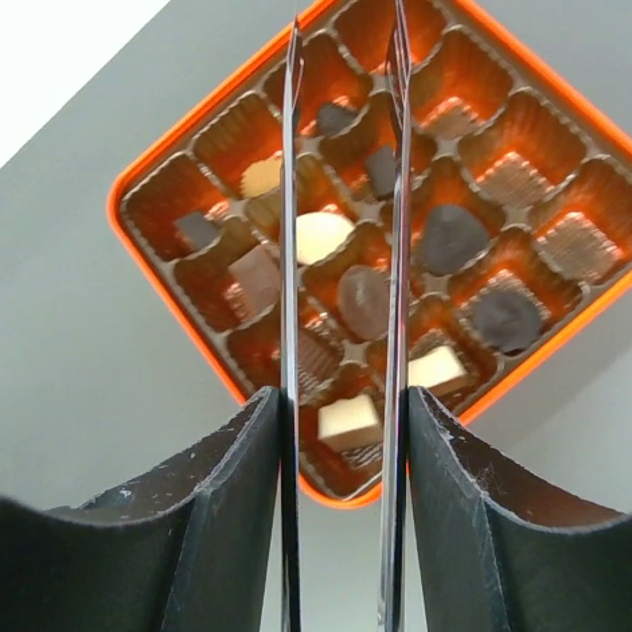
Tell me how wide the dark chocolate at (455, 235) is. Report lengths in inches. Format: JSON -> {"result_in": 1.2}
Distance of the dark chocolate at (455, 235) from the lens? Report lengths in inches. Format: JSON -> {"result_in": 9.4}
